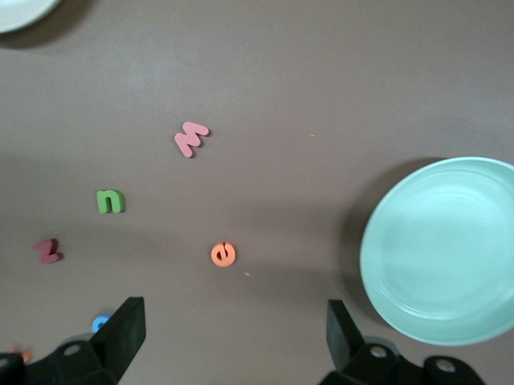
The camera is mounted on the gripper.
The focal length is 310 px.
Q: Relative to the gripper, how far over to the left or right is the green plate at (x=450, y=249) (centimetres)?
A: My estimate is 21.6 cm right.
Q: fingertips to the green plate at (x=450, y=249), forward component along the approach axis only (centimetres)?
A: Approximately 16.2 cm.
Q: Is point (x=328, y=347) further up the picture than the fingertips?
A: No.
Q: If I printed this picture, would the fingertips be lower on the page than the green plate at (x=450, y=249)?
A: Yes.
